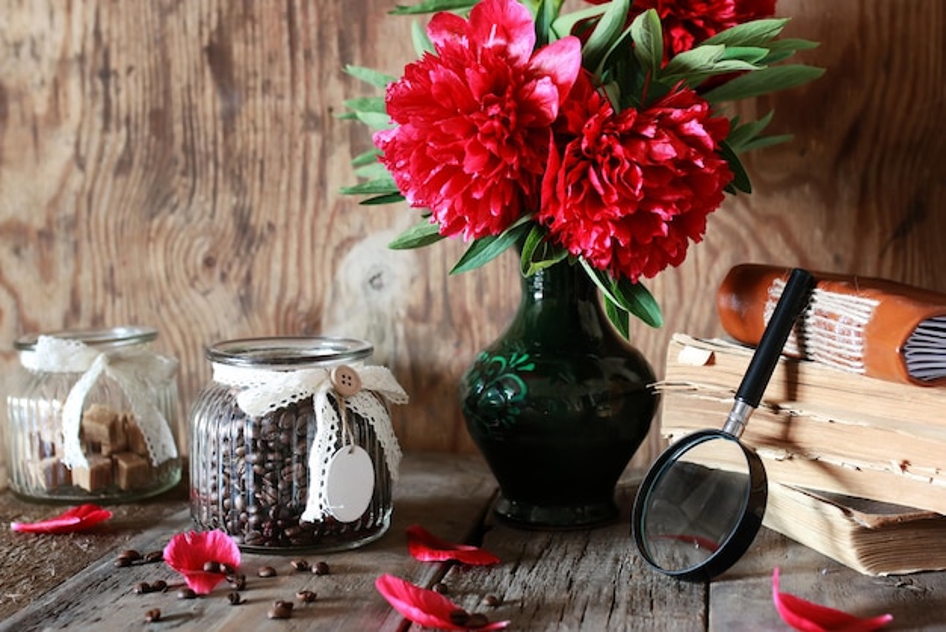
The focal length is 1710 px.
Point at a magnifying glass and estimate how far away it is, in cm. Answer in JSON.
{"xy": [711, 493], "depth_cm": 91.7}
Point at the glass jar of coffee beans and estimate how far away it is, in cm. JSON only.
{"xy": [295, 443], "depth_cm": 92.4}
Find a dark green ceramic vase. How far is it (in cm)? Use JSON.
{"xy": [559, 404], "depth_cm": 94.8}
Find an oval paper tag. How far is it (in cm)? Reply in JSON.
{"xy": [349, 484], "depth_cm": 92.2}
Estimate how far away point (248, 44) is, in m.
1.166
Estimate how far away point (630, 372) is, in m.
0.968
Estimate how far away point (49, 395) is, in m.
1.055
